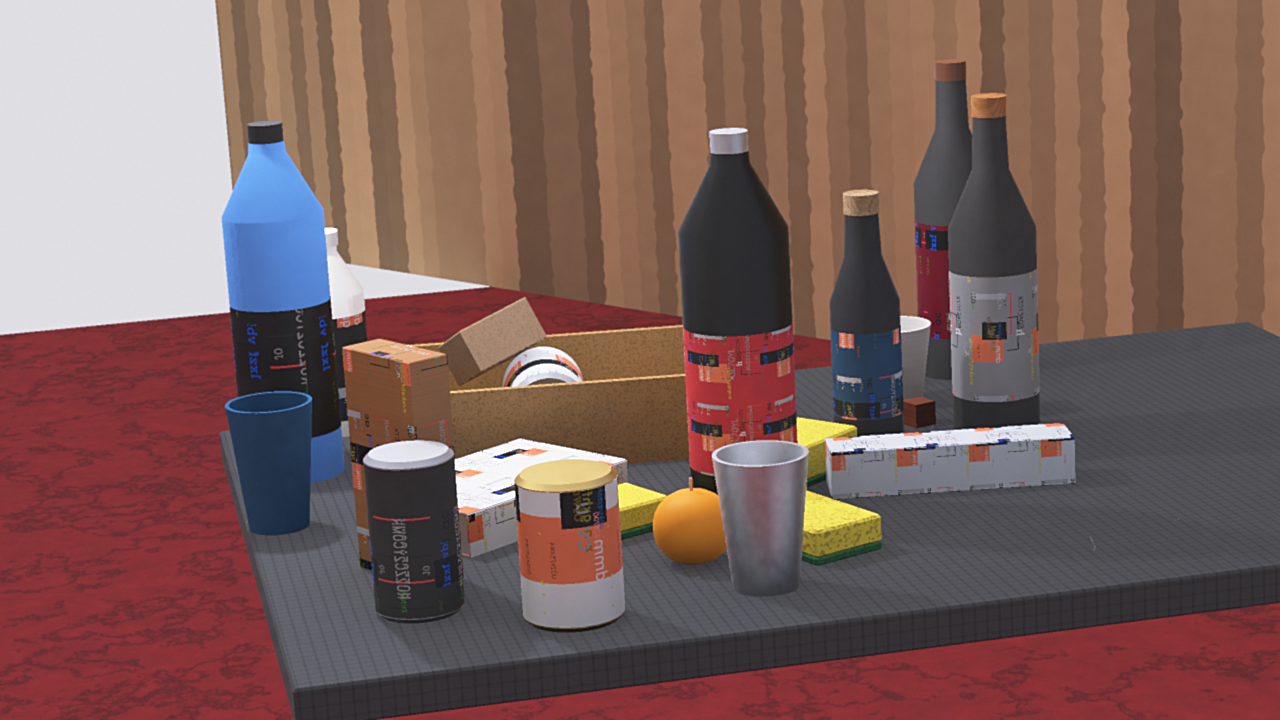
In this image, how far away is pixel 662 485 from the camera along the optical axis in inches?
89.55

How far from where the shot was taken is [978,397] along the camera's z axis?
2331mm

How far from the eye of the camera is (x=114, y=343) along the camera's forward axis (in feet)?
21.69

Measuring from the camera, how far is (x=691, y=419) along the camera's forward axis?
2.16 meters

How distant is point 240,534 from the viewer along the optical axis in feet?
16.25

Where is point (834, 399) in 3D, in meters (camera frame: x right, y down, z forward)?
(0.167, 0.034, 2.311)

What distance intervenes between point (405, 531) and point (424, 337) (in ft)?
14.98

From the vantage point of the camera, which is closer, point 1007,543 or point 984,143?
point 1007,543

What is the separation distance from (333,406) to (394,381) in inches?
13.81

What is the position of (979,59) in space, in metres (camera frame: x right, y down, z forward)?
(0.726, -0.643, 5.754)

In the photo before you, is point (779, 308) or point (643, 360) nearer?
point (779, 308)

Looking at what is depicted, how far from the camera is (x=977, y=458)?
7.228 feet

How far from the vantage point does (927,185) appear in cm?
254.2

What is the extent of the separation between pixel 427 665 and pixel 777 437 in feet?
1.33

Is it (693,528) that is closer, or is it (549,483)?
(549,483)

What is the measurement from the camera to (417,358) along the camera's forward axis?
200.5 cm

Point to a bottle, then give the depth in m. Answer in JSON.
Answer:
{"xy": [282, 290], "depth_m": 2.299}

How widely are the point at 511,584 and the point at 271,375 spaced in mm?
390
